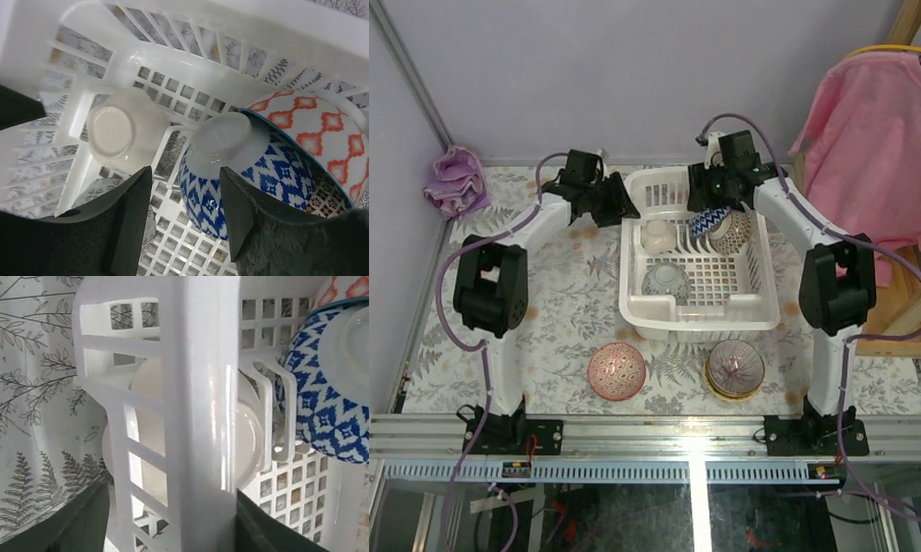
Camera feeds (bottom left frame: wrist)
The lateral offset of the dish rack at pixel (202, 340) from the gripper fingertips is 1.1 cm right.
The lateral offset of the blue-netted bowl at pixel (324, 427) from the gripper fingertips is 9.7 cm right.
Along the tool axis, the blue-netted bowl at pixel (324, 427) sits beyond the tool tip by 7.9 cm.
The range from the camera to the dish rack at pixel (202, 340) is 9.8 cm.
